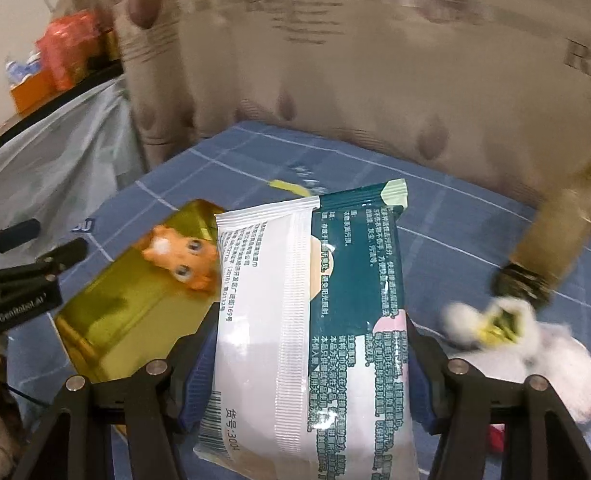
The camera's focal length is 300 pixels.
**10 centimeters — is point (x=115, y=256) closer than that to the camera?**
No.

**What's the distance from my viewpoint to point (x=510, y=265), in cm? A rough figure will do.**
Around 27 centimeters.

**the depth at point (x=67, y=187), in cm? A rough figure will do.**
Close to 65 centimeters.

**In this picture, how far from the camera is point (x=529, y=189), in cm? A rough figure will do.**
Close to 36 centimeters.

